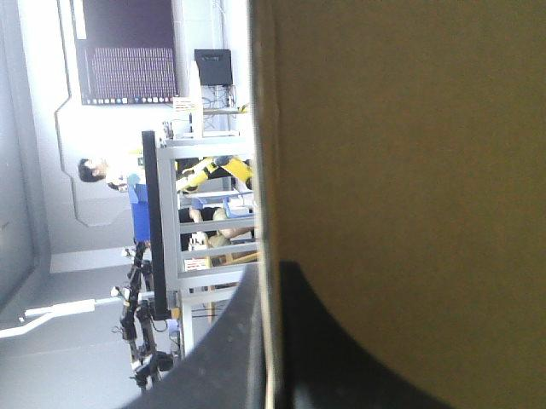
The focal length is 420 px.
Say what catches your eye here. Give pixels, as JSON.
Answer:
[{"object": "board", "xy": [401, 145]}]

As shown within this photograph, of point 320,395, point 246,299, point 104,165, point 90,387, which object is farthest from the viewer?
point 104,165

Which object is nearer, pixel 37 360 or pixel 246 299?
pixel 246 299

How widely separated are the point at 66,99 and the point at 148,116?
92.4 cm

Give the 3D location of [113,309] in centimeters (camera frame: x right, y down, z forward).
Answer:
(-161.4, 131.3, 441.0)

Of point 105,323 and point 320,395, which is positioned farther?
point 105,323

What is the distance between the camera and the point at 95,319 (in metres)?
4.271

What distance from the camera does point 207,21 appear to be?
5128 millimetres

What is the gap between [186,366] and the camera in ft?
0.231

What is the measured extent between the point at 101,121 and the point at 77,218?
4.095 ft

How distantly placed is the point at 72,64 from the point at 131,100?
2.408 ft

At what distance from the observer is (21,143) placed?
16.068ft

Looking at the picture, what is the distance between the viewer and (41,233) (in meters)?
5.160

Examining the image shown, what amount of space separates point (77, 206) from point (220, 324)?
18.594 feet

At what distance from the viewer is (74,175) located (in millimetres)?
5138

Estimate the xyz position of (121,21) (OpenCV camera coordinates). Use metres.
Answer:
(-1.710, -1.876, 4.919)

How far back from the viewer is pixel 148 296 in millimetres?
2681

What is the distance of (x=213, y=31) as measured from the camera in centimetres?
516.9
